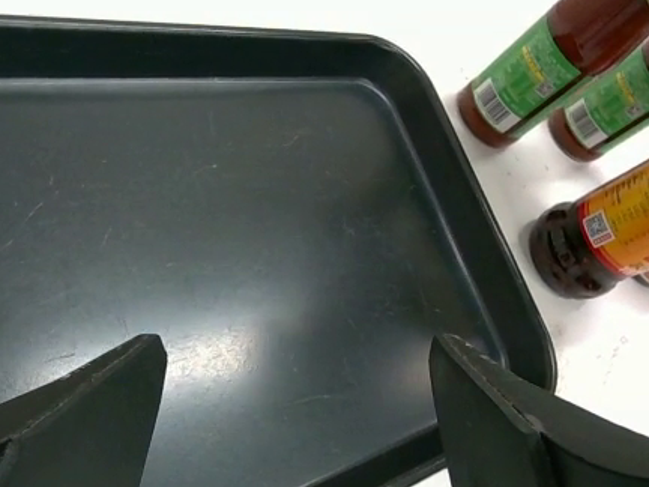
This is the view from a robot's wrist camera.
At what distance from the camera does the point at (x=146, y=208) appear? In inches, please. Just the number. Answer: 10.5
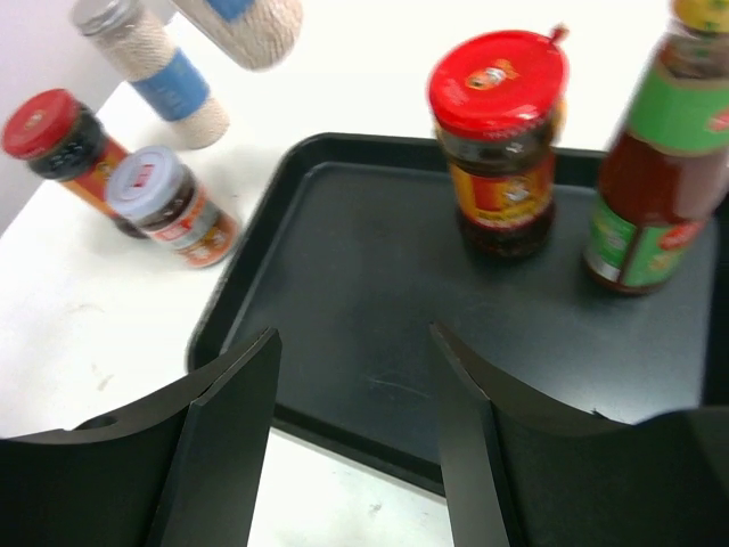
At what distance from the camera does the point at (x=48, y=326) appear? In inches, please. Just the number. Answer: 17.0
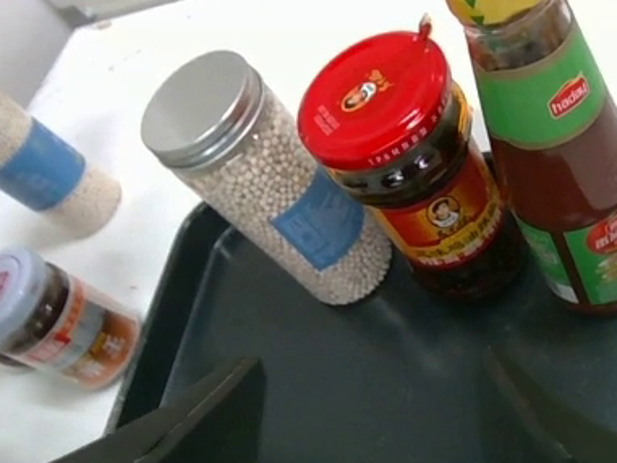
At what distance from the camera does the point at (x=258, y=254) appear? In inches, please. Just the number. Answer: 17.3
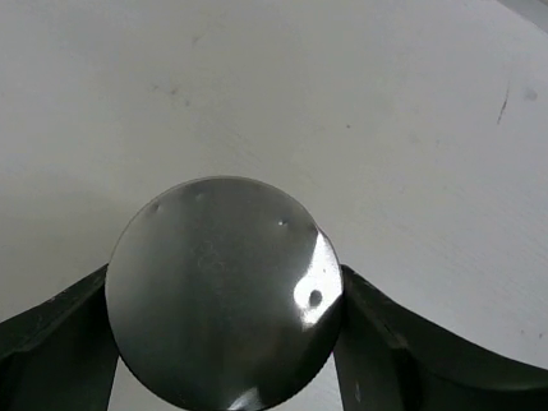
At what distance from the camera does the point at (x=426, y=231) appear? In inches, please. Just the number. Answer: 11.3
